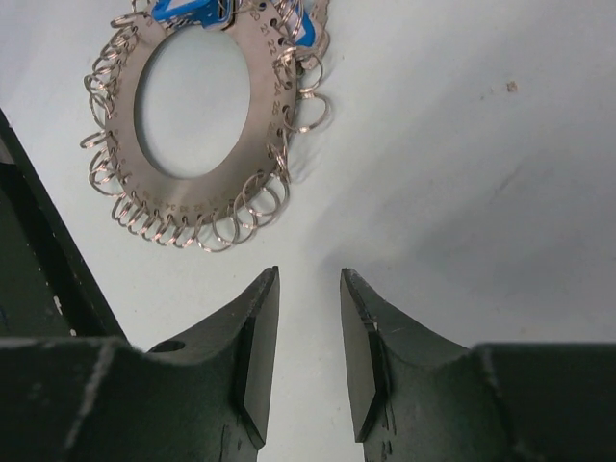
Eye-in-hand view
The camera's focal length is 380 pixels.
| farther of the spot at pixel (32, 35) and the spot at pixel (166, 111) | The spot at pixel (32, 35) |
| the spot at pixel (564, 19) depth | 5.4 in |
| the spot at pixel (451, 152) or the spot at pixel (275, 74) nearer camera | The spot at pixel (451, 152) |
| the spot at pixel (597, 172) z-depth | 5.3 in |
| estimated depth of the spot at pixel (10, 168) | 12.2 in |
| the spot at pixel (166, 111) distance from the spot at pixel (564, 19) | 7.9 in |
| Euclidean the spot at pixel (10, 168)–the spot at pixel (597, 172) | 15.6 in |
